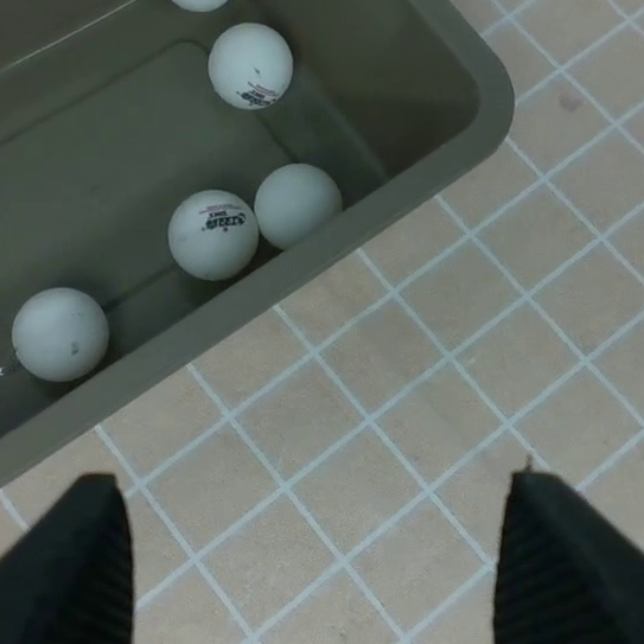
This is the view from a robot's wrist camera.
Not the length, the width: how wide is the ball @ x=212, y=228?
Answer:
~3.9 centimetres
